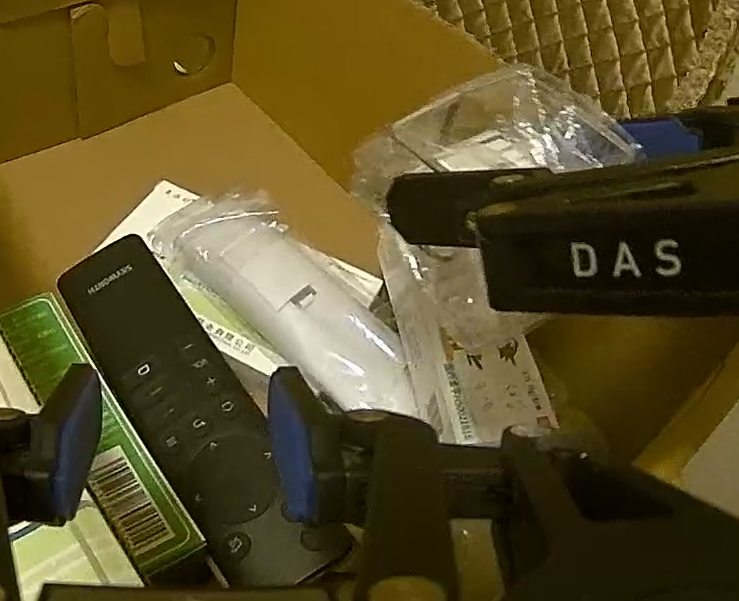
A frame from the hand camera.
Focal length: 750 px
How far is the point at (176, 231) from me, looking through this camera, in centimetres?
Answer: 31.6 cm
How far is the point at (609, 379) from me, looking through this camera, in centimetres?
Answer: 30.0 cm
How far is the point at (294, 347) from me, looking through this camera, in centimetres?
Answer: 29.2 cm
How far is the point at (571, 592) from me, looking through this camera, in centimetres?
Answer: 6.7 cm
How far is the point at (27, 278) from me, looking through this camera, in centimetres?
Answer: 32.9 cm
